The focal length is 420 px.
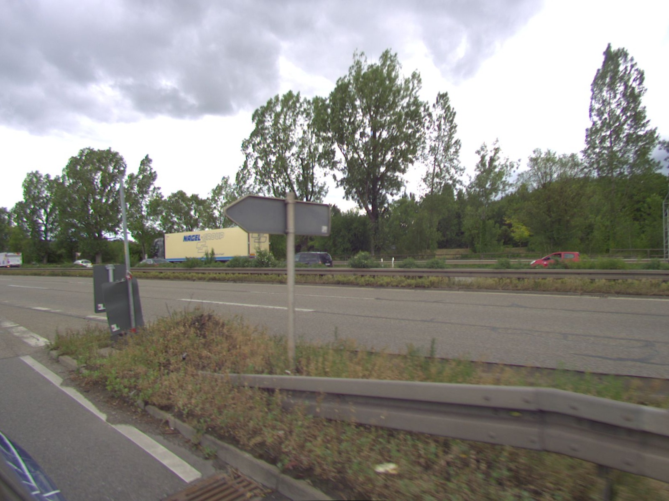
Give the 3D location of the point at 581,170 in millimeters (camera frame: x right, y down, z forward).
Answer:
(21358, -6683, 35356)

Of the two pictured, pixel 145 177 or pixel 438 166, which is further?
pixel 145 177

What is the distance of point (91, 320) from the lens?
10372mm

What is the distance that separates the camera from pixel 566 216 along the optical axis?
122 feet

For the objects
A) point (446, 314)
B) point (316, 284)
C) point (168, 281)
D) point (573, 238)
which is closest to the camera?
point (446, 314)

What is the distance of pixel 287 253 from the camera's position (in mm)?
4248

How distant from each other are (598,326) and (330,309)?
617 centimetres

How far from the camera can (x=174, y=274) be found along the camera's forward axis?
28.1 meters

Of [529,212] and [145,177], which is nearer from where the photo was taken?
[529,212]

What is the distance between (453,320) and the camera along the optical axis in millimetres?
8852

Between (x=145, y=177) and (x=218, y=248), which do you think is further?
(x=145, y=177)

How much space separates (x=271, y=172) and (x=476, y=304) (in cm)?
4346

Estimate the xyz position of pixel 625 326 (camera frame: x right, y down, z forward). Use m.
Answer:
(5.41, 1.38, 7.58)

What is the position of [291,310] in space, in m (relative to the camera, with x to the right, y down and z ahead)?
(-1.14, 1.57, 11.21)

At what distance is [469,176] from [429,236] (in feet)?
24.5

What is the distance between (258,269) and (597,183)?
32568 mm

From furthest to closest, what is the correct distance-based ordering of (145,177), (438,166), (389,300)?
1. (145,177)
2. (438,166)
3. (389,300)

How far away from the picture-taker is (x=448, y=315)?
9.65 metres

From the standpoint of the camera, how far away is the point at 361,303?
1277cm

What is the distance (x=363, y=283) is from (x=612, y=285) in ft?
29.9

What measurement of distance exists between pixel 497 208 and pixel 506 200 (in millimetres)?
1126

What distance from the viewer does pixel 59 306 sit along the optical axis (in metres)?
14.2

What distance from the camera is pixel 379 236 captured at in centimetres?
4771
